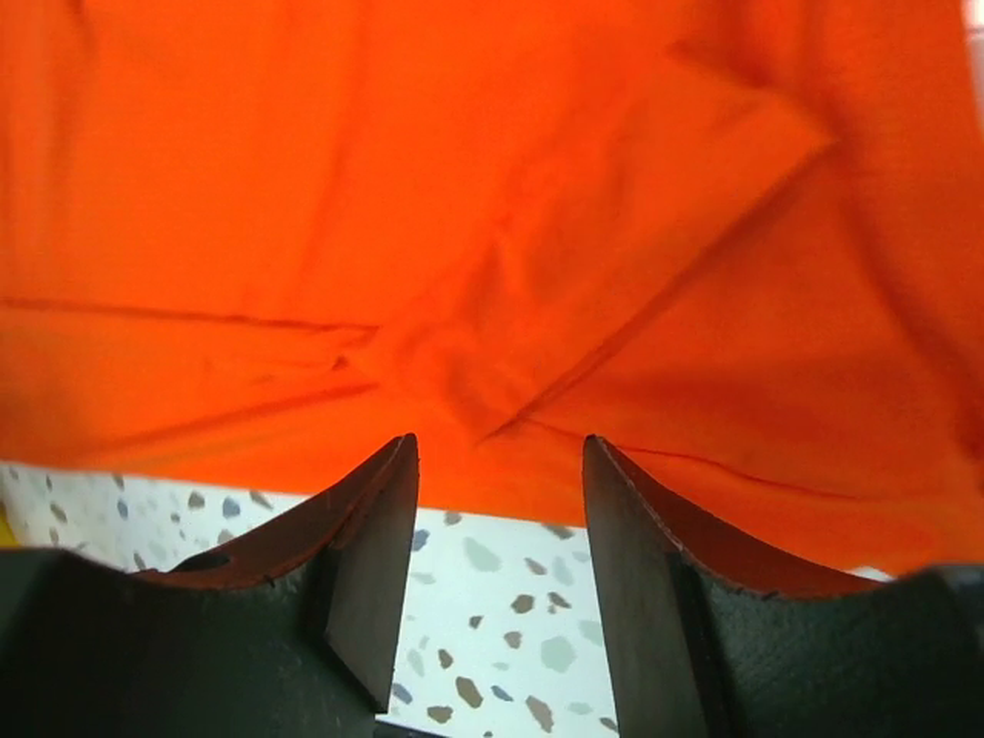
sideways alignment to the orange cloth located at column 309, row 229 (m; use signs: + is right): -0.083
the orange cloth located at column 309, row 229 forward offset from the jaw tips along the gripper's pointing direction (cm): 13.3
